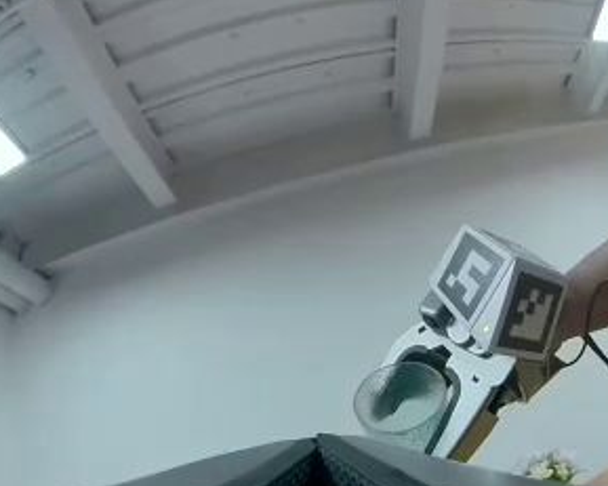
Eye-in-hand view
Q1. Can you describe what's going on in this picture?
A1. Looking up toward a white beamed ceiling and a plain wall, the camera sees a hand-held gripper with a marker-covered cube on it by a clear greenish glass cup, with some flowers at the lower right.

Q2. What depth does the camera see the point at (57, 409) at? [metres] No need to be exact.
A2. 1.5 m

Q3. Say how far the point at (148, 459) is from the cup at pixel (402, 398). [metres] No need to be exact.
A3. 1.6 m

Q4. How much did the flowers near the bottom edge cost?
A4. The photo can't show that.

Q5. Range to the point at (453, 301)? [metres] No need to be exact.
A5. 0.2 m

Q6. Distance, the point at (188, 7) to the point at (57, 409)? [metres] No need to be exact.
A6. 2.3 m

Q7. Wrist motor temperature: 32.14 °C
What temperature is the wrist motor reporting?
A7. The wrist motor is reporting 32.14 °C.

